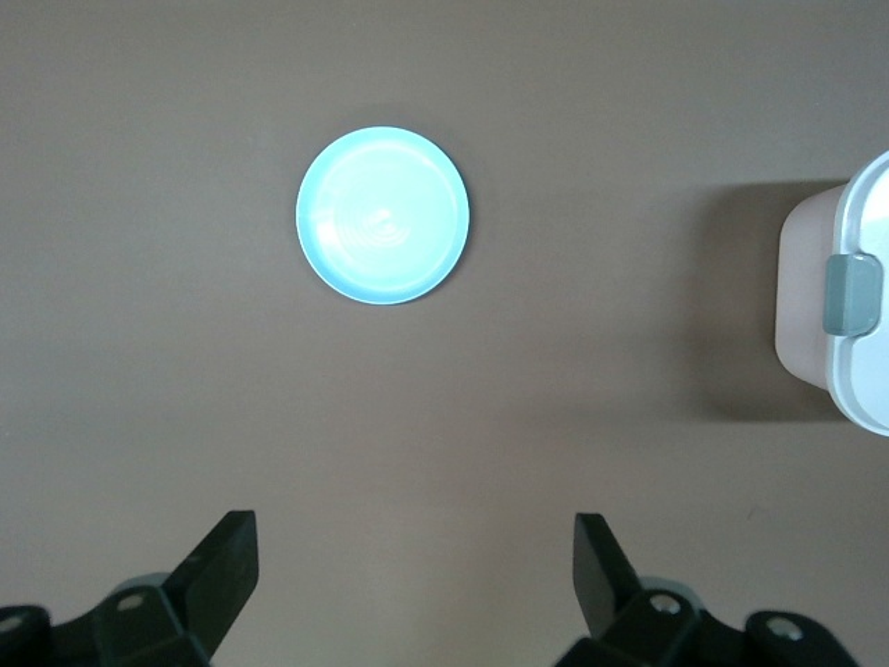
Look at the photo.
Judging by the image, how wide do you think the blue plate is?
Around 186 mm
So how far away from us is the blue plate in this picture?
Around 581 mm
